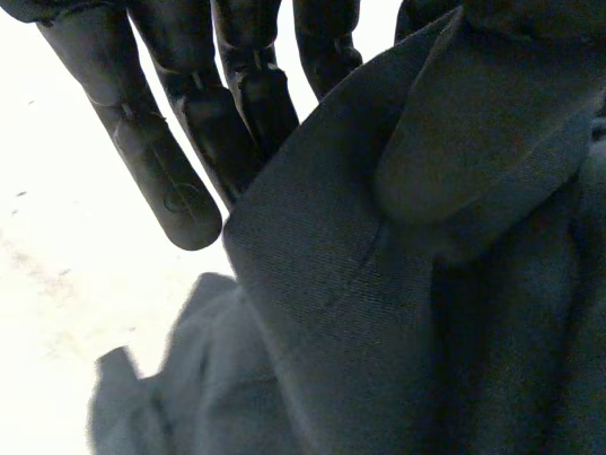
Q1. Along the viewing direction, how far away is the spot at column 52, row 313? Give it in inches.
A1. 20.6

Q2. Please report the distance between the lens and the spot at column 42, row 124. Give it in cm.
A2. 57.3

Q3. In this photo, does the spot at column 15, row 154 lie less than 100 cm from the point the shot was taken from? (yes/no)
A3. Yes

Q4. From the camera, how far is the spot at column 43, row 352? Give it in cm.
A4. 50.8

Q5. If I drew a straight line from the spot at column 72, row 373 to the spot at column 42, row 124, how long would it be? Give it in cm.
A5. 31.5

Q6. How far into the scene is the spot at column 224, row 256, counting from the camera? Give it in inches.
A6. 24.4

